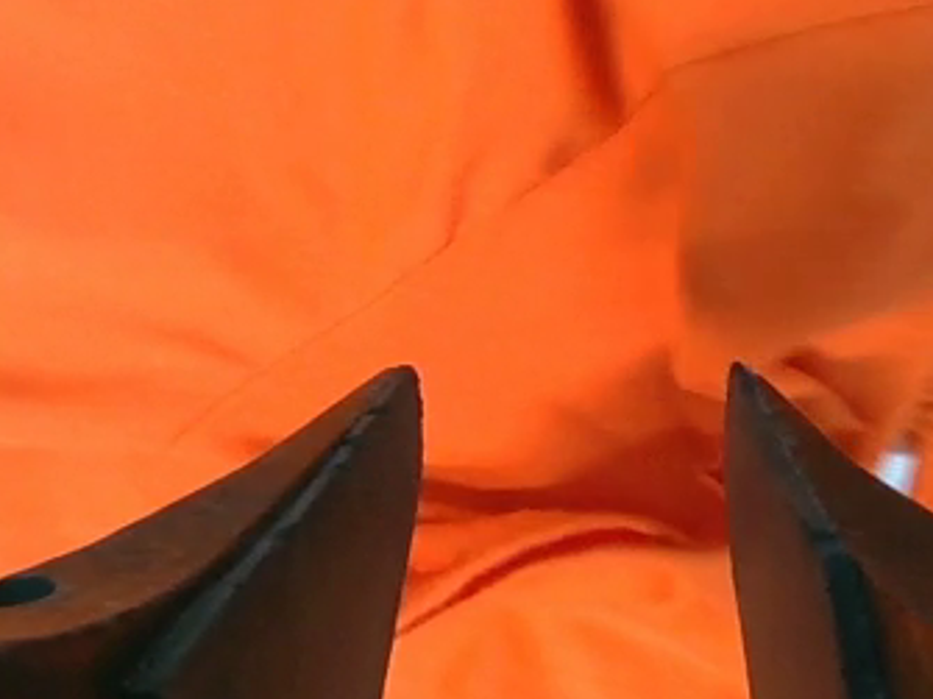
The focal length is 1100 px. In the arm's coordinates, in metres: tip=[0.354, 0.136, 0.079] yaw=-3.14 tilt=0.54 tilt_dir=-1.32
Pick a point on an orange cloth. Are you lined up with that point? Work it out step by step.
Orange cloth: pixel (803, 65)
Where the gripper would land: (618, 274)
Error right in the picture ≈ 0.029 m
Error up in the picture ≈ 0.040 m
Picture right, in the arm's axes = (cos(yaw), sin(yaw)) = (cos(-3.14), sin(-3.14)) = (-1.000, -0.002)
Picture up, in the arm's axes = (-sin(yaw), cos(yaw)) = (0.002, -1.000)
Move = error right × picture right + error up × picture up = 0.029 × (-1.000, -0.002) + 0.040 × (0.002, -1.000) = (-0.029, -0.040) m
New position = tip + move = (0.354, 0.136) + (-0.029, -0.040) = (0.325, 0.096) m
Distance to move = √((-0.029)² + (-0.040)²) = 0.049 m
Lined up (within 0.02 m)? 0.049 ≥ 0.02, so no
